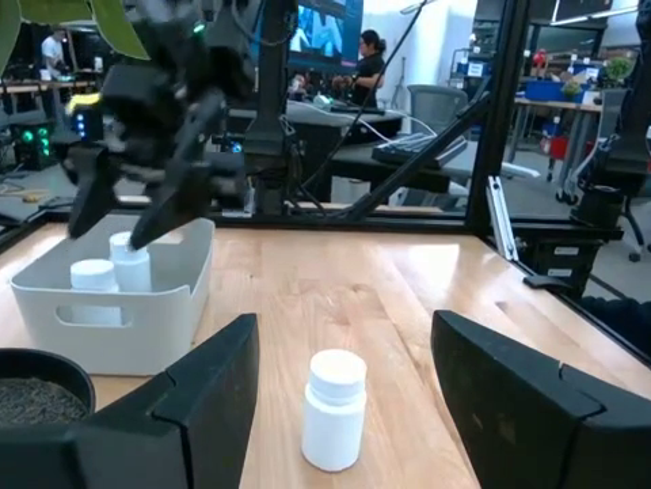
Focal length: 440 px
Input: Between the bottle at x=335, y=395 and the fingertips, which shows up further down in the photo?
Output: the bottle at x=335, y=395
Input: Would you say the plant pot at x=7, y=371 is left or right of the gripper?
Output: left
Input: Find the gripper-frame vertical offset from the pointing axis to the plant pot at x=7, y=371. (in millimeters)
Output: down by 95 millimetres
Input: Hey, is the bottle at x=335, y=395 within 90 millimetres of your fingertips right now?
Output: nope
